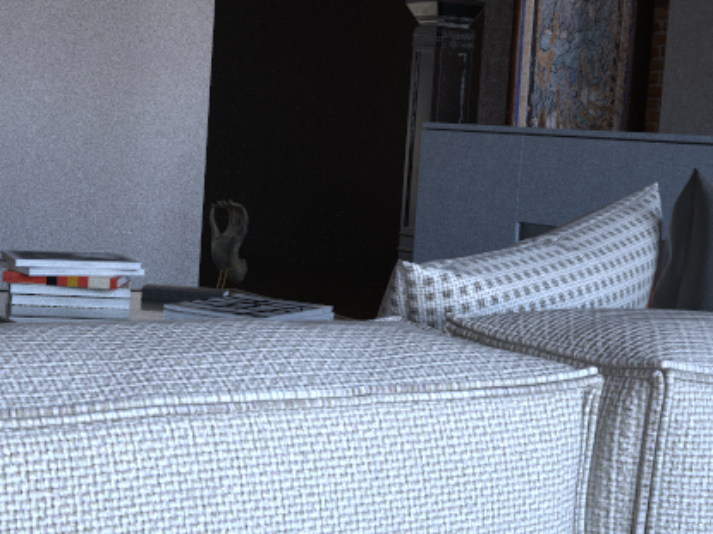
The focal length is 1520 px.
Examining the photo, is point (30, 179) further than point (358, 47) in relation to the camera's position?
No

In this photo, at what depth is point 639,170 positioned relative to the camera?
13.2 feet

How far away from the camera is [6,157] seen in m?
6.24

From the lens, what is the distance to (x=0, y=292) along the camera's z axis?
3.25 meters

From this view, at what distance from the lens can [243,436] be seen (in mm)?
955

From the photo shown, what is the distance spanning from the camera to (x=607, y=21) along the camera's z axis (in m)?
7.92

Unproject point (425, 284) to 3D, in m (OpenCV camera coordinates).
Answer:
(0.06, 0.02, 1.38)

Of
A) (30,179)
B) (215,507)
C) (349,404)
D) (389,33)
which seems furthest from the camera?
(389,33)

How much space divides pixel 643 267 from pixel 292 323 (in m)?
0.63

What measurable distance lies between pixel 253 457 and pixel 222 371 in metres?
0.07

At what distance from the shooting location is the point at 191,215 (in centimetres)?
677

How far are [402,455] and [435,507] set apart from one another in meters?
0.04

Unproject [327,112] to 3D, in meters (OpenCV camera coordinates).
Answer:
(-0.17, -0.88, 8.71)

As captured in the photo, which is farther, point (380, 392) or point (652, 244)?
point (652, 244)

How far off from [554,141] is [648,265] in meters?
2.68

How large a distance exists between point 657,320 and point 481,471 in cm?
28

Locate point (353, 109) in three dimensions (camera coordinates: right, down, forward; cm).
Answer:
(-2, -88, 850)

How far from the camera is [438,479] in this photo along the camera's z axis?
1032 millimetres

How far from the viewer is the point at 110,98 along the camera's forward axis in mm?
6480

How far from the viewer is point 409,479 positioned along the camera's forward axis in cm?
102

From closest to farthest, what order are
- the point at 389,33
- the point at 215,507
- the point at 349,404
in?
the point at 215,507
the point at 349,404
the point at 389,33

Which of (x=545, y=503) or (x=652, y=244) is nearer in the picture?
(x=545, y=503)

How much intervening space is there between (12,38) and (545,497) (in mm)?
5462
